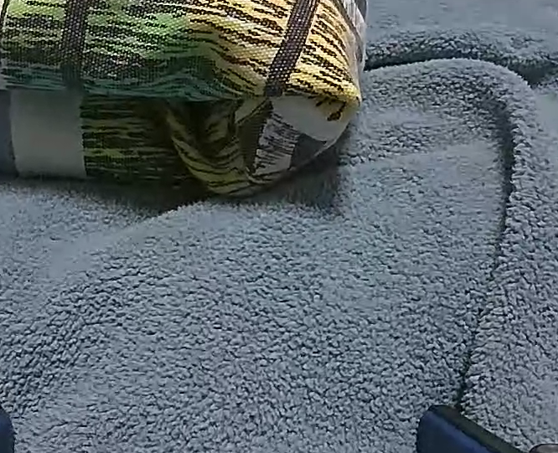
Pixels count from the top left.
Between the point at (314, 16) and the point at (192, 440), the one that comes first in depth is the point at (192, 440).
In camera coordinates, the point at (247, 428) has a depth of 14.8 centimeters.
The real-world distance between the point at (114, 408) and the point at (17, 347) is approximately 3.3 centimeters.
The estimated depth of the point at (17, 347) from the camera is 15.6 centimeters.
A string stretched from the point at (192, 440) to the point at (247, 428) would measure 1.4 centimeters.
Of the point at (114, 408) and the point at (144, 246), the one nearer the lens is the point at (114, 408).
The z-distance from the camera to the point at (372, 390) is 15.8 centimeters.
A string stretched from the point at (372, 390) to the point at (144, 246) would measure 7.4 centimeters.
